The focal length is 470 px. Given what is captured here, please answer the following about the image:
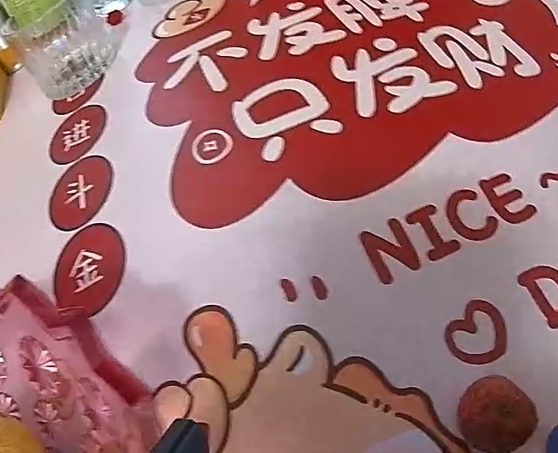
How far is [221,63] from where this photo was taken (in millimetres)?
350

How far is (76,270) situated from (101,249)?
2.1cm

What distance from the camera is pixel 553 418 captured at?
0.163m

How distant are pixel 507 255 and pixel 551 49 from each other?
18.9 centimetres

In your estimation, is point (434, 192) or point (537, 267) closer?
point (537, 267)

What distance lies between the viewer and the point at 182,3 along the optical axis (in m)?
0.434

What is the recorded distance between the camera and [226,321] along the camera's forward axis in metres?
0.228

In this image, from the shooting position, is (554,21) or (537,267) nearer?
(537,267)

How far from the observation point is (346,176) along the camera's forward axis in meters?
0.259

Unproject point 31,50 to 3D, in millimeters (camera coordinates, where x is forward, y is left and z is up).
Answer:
(346, 217, 156)

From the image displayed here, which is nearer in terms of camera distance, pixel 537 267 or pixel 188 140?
pixel 537 267

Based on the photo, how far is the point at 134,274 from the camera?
0.259m

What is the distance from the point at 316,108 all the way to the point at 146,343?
17.3 cm

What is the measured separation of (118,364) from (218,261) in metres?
0.102

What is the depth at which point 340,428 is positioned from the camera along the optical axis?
186 millimetres

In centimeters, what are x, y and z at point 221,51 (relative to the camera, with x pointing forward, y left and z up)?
(35.9, 5.0, 14.0)

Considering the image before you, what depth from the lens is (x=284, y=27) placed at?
1.178 feet
